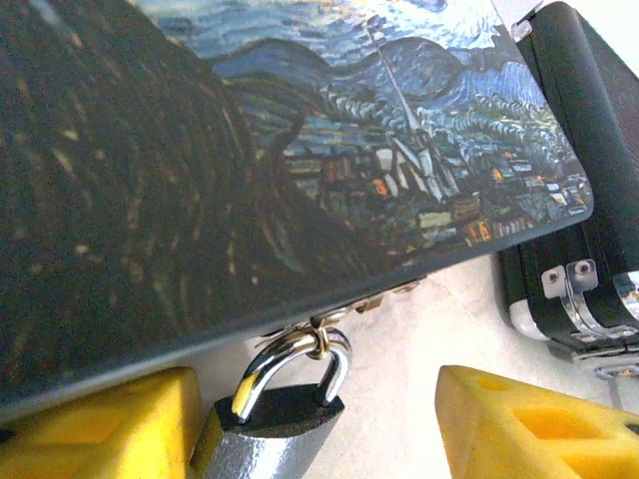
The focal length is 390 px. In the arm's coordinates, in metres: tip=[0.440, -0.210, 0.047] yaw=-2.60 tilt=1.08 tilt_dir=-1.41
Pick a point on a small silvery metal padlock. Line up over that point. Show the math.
Small silvery metal padlock: pixel (275, 432)
Where the gripper would land: (315, 389)
Gap right in the picture ≈ -0.011 m
Gap up in the picture ≈ -0.010 m
Picture right, in the arm's axes = (cos(yaw), sin(yaw)) = (cos(-2.60), sin(-2.60)) = (-0.857, -0.516)
Picture up, in the arm's axes = (-sin(yaw), cos(yaw)) = (0.516, -0.857)
Move = gap right · picture right + gap up · picture up = -0.011 · (-0.857, -0.516) + (-0.010) · (0.516, -0.857) = (0.004, 0.014) m
New position = tip + move = (0.440, -0.210) + (0.004, 0.014) = (0.444, -0.196) m
Distance to move = √(0.004² + 0.014²) = 0.015 m
Lined up to begin with (within 0.02 m)? 0.015 < 0.02, so yes
